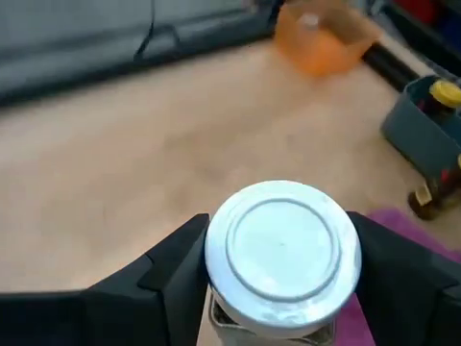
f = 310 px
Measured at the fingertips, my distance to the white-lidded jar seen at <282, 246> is 2.4 centimetres.
